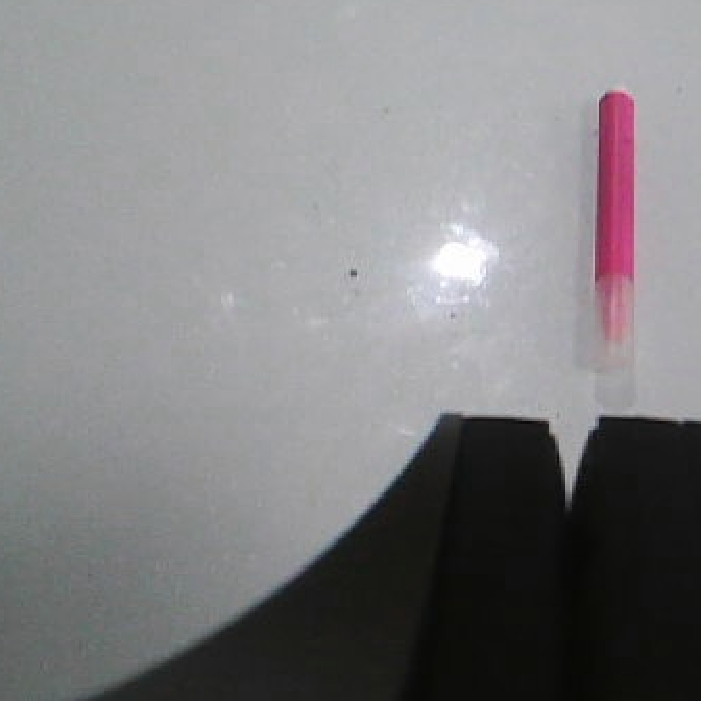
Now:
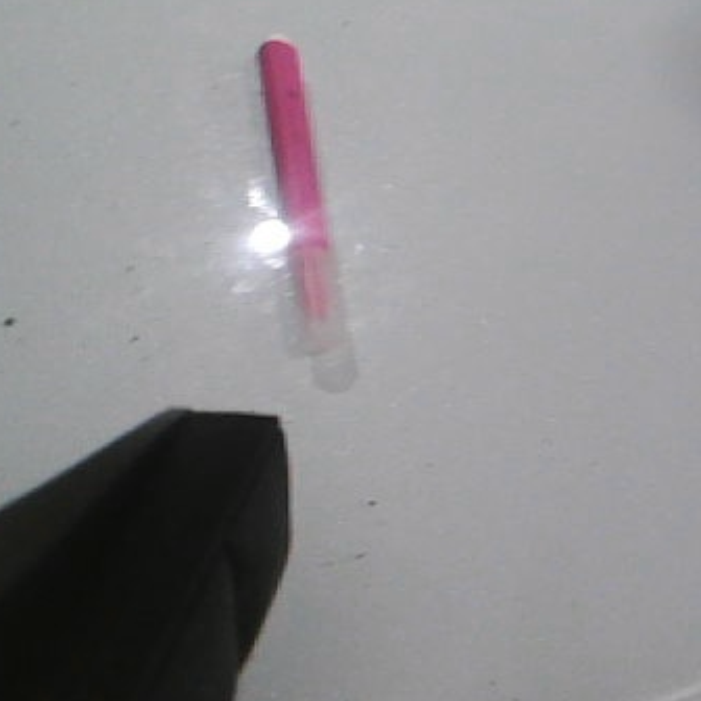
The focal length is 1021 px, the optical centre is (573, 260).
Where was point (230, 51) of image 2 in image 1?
[576, 91]
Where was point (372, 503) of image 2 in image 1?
hidden
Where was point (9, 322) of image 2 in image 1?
[353, 273]
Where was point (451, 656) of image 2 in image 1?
hidden
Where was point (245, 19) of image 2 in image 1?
[593, 67]
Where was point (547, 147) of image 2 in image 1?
out of view
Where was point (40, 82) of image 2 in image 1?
[415, 79]
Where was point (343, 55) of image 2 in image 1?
[674, 115]
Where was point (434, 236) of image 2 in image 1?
out of view
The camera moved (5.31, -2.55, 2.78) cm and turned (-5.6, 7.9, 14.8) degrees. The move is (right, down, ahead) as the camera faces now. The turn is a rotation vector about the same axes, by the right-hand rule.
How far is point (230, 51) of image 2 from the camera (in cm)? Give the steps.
In image 1: (576, 91)
Lens distortion: small
With the camera's turn undone = (576, 91) rotated by (5.6, -7.9, -14.8) degrees = (376, 8)
Parallax in x = 376 − 230 = 146 px
Pixels from centre = 376 − 573 = -197 px
Depth = (focal length × move right − pixels from centre × move ahead) ÷ parallax = (1021 × 5.31 − (-197) × 2.78) ÷ 146 = (5421.51 − (-547.66)) ÷ 146 = 5969.17 ÷ 146 = 40.9 cm
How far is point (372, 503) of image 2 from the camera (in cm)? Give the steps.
In image 1: hidden, so can't triangulate
Estimated depth ≈ 33.4 cm
